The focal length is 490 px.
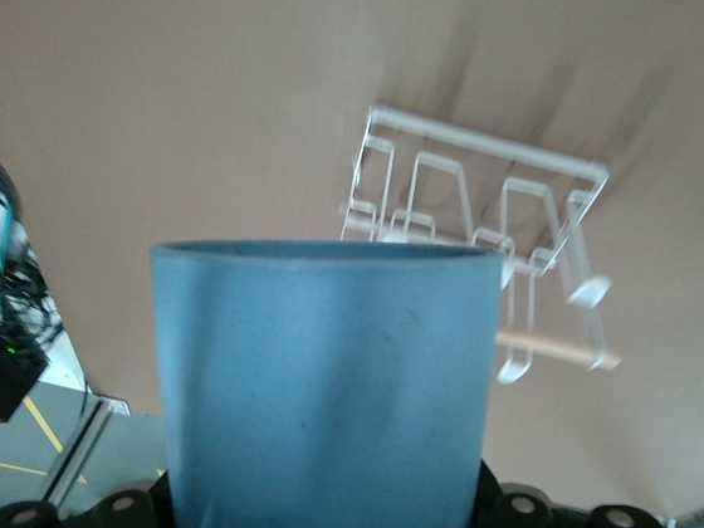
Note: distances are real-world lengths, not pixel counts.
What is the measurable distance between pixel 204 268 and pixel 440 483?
0.07m

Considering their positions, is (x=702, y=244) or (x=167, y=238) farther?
(x=167, y=238)

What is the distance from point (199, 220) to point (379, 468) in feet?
1.69

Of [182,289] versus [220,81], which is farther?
[220,81]

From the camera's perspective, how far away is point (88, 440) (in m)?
0.91

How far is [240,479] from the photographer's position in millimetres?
105

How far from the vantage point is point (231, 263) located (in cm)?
9.5

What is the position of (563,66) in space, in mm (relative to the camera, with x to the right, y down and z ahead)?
(172, -160, 393)

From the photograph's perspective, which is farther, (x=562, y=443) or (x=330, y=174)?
(x=562, y=443)

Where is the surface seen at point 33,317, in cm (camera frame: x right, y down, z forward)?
(-49.3, 8.3, 76.0)

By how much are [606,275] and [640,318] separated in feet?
0.30

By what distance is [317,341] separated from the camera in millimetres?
95

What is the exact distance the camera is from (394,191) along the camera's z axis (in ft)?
1.64

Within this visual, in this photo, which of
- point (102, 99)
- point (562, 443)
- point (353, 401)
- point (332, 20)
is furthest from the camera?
point (562, 443)

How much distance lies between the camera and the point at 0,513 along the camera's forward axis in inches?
3.99

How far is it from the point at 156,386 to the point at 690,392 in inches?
33.62

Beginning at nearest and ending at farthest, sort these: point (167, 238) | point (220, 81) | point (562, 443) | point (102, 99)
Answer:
point (220, 81), point (102, 99), point (167, 238), point (562, 443)

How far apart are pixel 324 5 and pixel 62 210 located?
1.362 ft

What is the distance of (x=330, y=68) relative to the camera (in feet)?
1.40

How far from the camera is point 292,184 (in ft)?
1.70

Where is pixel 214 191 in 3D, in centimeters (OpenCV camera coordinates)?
(-15.1, -7.9, 54.3)

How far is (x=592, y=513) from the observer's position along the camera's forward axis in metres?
0.10

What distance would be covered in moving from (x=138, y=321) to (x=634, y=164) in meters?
0.68
